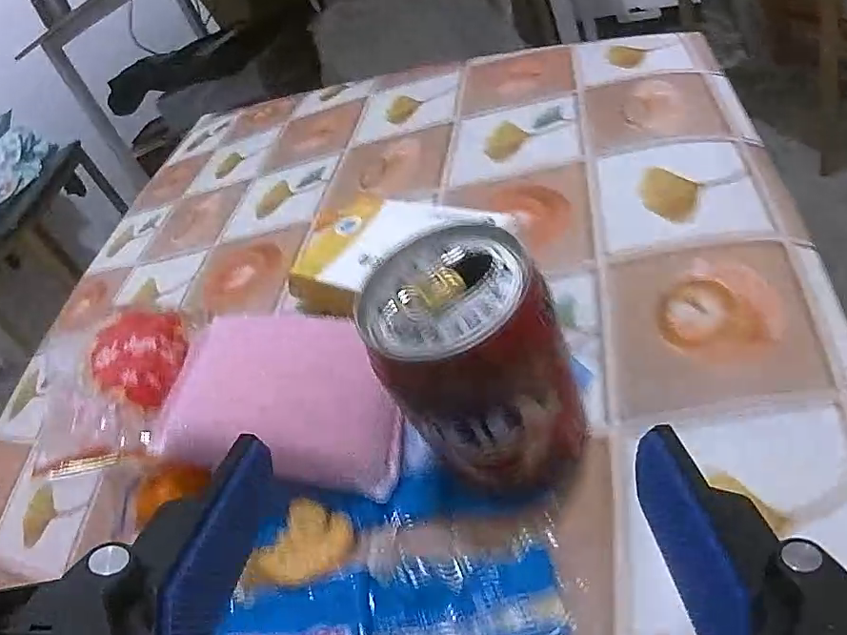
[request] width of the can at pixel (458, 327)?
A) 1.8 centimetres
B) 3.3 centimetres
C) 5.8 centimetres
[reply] C
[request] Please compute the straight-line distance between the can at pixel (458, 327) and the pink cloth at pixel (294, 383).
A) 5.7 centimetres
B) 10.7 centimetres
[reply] B
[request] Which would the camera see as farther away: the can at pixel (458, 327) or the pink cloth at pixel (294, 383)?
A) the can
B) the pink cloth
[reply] B
